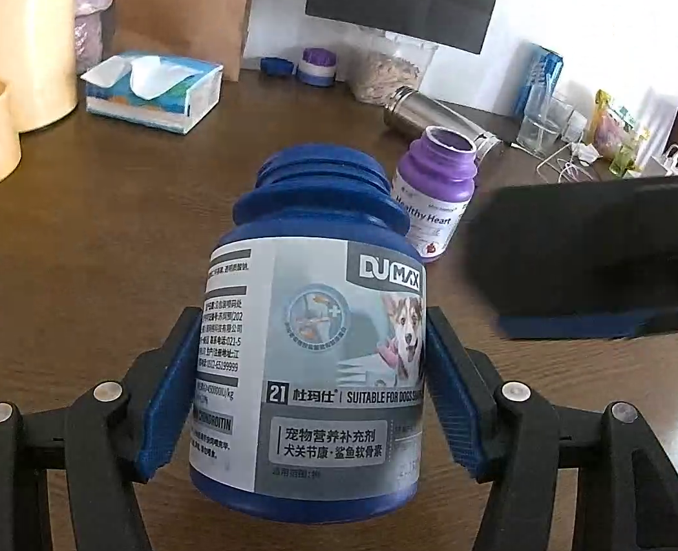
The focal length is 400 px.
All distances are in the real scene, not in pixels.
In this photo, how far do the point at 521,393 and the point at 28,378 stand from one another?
0.231 m

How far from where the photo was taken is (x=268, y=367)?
0.081m

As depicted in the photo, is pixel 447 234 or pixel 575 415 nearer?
pixel 575 415

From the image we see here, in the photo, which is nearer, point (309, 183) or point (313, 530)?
point (309, 183)

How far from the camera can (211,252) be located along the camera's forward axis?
10.78 inches

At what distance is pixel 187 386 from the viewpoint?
0.091 m

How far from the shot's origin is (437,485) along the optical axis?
195 millimetres

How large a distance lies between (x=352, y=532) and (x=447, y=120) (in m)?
0.420

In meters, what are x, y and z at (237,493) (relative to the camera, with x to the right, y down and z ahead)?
(-0.021, 0.049, 0.076)

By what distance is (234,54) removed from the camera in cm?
48.3

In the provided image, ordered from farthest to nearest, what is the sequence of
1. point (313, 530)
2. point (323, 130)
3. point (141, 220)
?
point (323, 130), point (141, 220), point (313, 530)

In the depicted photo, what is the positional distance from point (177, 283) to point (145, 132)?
8.44 inches

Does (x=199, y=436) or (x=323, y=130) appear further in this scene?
(x=323, y=130)

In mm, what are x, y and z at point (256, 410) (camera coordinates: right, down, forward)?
(-17, 29, 80)

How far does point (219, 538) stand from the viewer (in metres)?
0.151

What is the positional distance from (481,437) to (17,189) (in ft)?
1.204

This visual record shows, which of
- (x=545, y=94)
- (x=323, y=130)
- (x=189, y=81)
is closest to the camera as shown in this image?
(x=189, y=81)

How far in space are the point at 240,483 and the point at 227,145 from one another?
0.362m

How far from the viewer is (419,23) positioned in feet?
1.434

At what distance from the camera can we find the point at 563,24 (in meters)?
0.569

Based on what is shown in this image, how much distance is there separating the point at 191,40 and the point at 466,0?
1.258ft

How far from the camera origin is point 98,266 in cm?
23.5

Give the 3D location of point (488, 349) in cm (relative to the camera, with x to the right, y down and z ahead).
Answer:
(10.9, 5.6, 27.4)
